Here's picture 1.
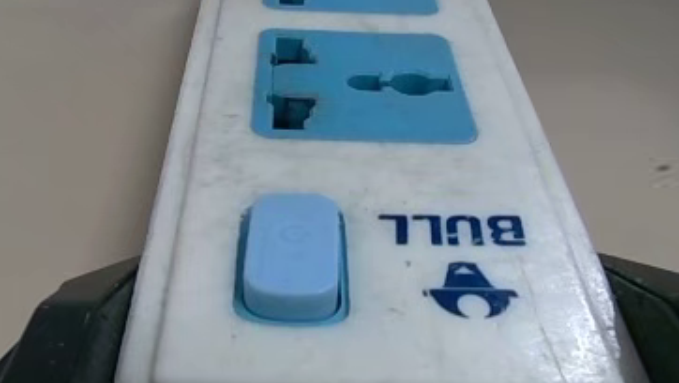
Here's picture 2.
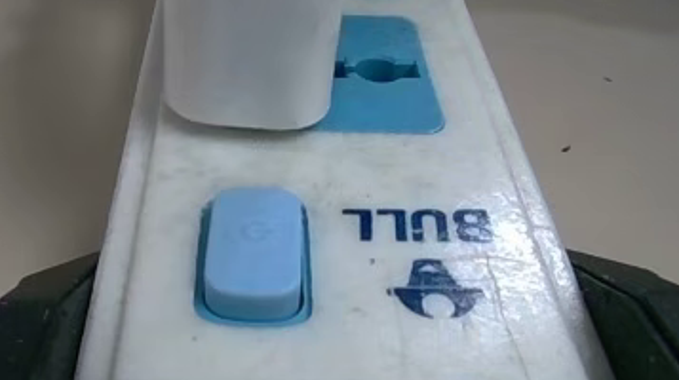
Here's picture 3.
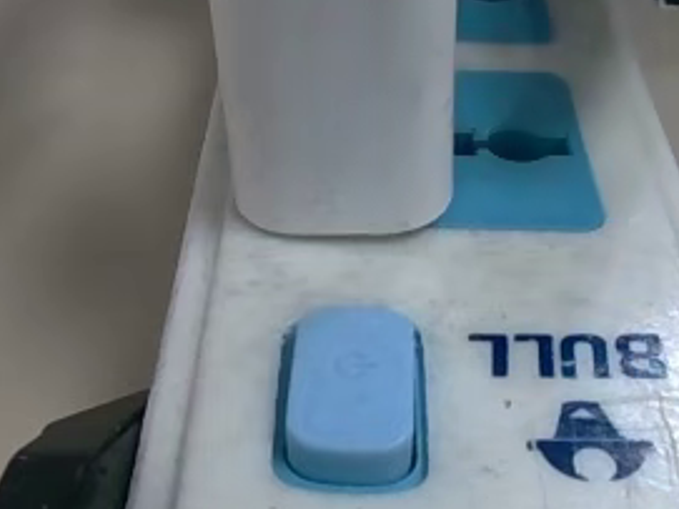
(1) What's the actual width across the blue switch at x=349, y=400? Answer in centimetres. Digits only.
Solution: 1.2
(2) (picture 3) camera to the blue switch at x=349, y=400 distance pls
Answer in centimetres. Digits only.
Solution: 8.4
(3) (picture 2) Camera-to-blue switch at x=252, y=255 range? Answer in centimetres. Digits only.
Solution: 8.4
